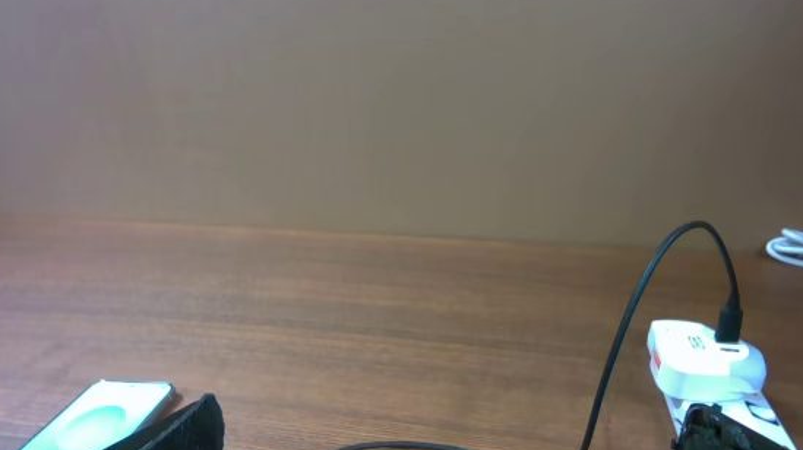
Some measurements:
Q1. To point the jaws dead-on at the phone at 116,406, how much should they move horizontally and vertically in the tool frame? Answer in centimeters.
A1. left 24.8 cm, down 17.6 cm

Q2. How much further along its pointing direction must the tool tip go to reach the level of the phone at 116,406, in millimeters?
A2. 193 mm

